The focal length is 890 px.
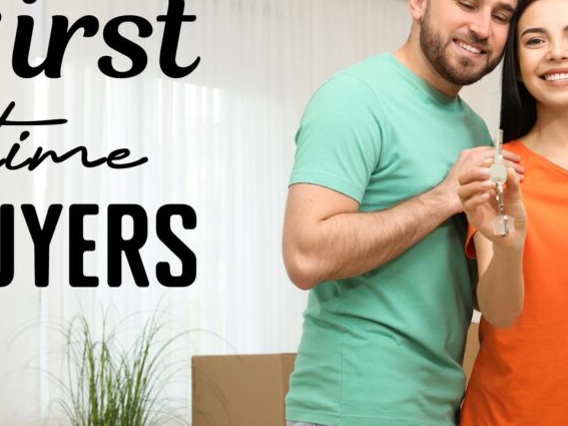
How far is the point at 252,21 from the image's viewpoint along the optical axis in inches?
171

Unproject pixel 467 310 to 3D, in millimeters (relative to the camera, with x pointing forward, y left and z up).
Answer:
(1437, -298, -158)

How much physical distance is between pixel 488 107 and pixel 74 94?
96.0 inches

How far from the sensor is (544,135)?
1439mm

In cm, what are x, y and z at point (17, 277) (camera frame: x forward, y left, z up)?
(357, 106, -26)

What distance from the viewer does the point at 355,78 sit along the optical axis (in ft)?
4.59

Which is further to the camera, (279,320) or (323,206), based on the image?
(279,320)

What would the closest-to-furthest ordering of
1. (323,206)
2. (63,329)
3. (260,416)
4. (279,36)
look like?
(323,206)
(260,416)
(63,329)
(279,36)

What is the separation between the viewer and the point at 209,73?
4159mm

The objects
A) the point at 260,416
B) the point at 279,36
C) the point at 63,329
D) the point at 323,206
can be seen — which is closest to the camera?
the point at 323,206

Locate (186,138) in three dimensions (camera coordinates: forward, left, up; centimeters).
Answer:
(406, 44, 34)

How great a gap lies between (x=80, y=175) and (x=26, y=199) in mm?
251

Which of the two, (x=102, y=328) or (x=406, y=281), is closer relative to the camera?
(x=406, y=281)

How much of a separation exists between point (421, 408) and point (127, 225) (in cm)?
268

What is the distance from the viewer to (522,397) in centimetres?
130

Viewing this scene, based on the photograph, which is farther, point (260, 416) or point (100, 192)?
point (100, 192)

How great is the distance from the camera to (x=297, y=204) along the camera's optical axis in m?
1.31

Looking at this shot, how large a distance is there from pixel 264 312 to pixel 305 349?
280cm

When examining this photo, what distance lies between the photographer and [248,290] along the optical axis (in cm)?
416

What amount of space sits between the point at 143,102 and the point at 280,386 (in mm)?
1622

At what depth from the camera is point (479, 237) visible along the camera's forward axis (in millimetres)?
1316

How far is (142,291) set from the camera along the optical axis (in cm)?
384

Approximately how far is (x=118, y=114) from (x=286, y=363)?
1548mm
